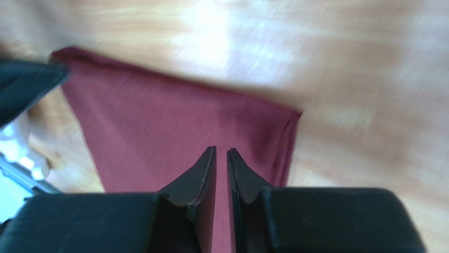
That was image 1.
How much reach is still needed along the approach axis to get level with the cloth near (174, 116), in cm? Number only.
4.6
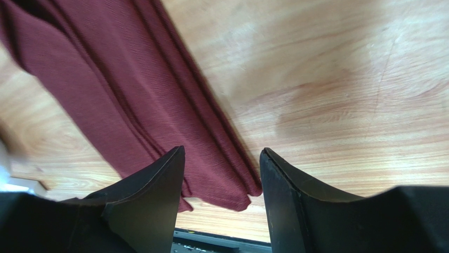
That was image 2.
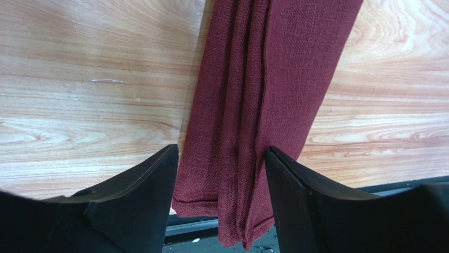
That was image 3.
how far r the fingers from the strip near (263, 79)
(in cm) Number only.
5.4
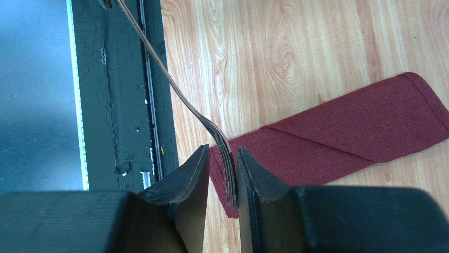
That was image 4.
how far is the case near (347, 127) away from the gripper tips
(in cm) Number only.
17.4
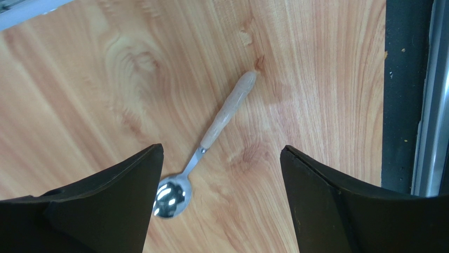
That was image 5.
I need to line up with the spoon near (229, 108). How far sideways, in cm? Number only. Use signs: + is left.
-0.7
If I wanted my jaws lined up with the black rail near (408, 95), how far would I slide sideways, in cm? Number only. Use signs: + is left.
-14.3
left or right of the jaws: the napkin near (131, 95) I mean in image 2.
left
